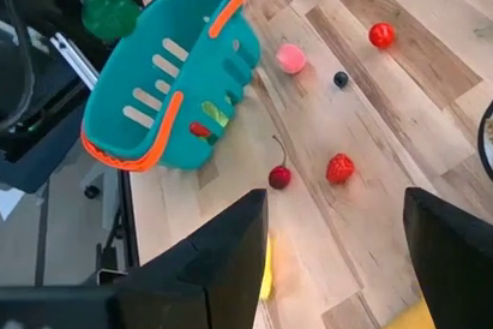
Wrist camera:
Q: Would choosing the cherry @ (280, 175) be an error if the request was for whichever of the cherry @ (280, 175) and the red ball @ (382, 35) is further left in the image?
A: No.
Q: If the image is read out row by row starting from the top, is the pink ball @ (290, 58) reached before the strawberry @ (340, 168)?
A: Yes.
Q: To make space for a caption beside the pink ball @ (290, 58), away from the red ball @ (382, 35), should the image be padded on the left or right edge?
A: Left.
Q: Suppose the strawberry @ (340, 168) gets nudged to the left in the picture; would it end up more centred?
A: Yes.
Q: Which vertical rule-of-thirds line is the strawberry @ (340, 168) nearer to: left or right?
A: Right.
